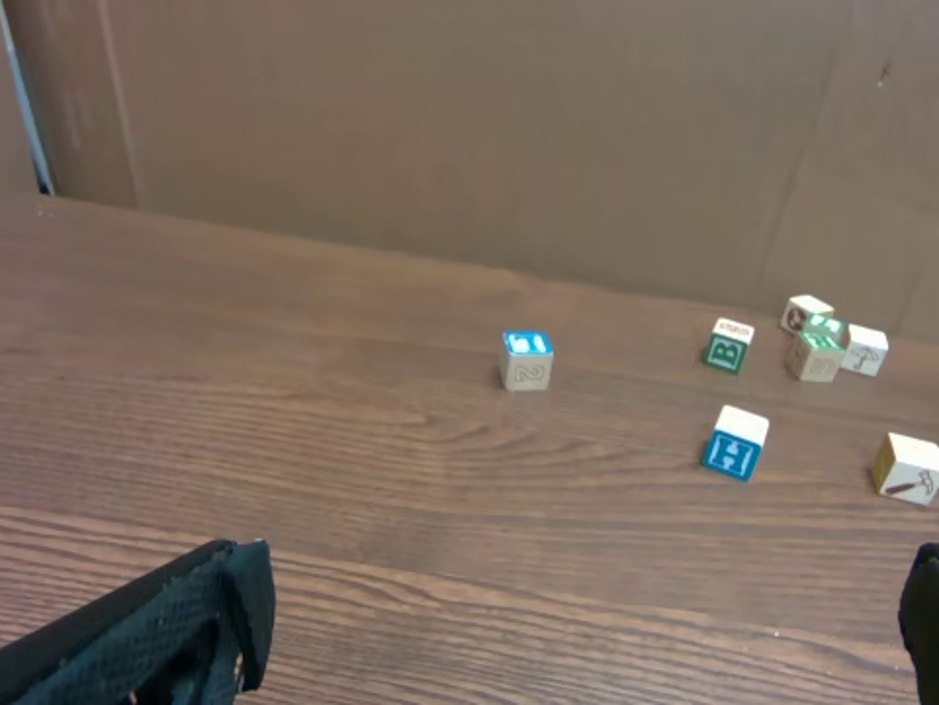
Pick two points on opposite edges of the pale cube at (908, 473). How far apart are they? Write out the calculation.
Physical span ≈ 4.0 cm
Edge pixels: (902, 500), (917, 439)
Span in the image = √((917 − 902)² + (500 − 439)²) = 63 px
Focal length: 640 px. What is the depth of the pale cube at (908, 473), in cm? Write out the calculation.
Depth = focal length × physical span ÷ span in the image = 640 × 4.0 ÷ 63 = 40.6 cm
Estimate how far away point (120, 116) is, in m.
0.597
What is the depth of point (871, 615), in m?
0.308
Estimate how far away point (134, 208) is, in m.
0.637
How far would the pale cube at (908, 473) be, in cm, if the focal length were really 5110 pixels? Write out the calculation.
Depth = focal length × physical span ÷ span in the image = 5110 × 4.0 ÷ 63 = 324.4 cm
